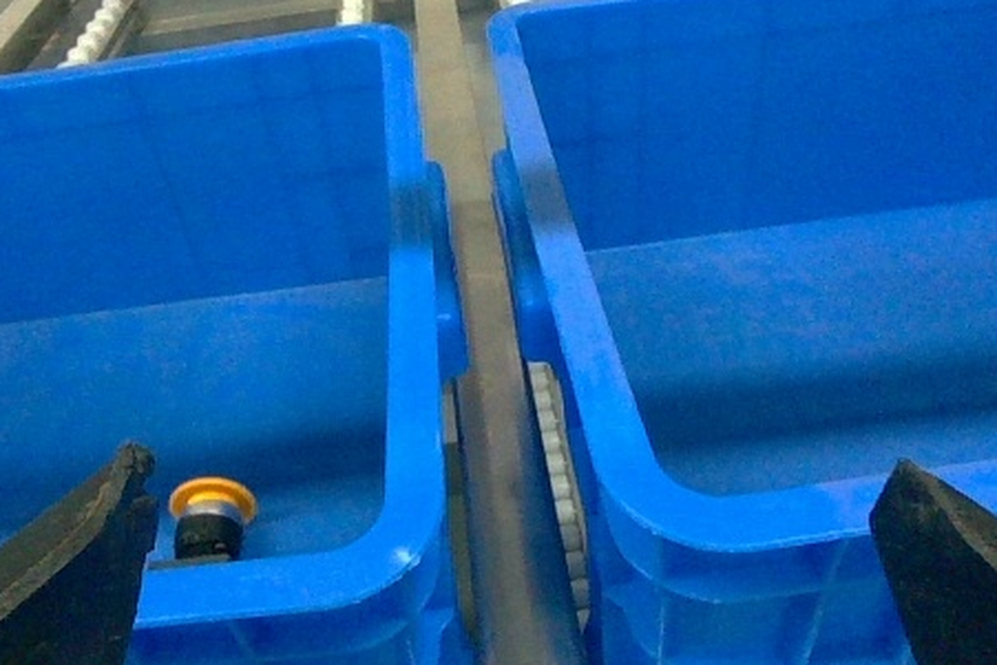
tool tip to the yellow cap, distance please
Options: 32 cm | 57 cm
32 cm
